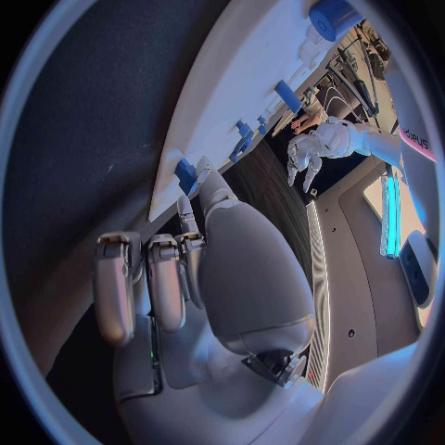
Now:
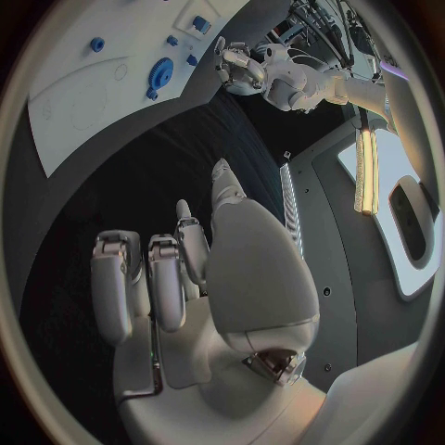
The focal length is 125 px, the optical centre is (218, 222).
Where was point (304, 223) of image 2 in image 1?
[331, 264]
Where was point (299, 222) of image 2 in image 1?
[326, 261]
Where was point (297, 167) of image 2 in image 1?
[323, 205]
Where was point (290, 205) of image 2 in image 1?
[317, 243]
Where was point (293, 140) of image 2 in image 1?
[320, 177]
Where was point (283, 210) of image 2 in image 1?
[310, 249]
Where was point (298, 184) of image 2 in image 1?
[325, 222]
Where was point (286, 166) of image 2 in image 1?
[312, 204]
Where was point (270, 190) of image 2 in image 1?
[298, 230]
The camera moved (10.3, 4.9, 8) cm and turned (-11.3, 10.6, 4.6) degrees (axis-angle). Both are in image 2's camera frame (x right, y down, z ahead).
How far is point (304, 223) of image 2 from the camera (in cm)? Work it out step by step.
Same point in image 1: (331, 264)
Lens distortion: too large to triangulate
Depth by eye: about 158.5 cm
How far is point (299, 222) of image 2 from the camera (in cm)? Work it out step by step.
Same point in image 1: (326, 261)
Lens distortion: too large to triangulate
Depth by eye: about 166.1 cm
